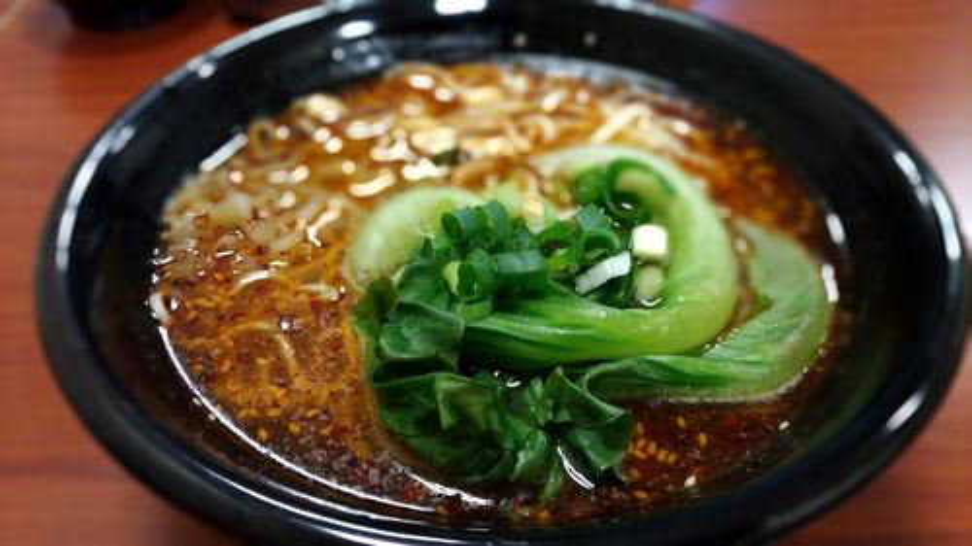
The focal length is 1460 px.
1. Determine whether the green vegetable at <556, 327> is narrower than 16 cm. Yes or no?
yes
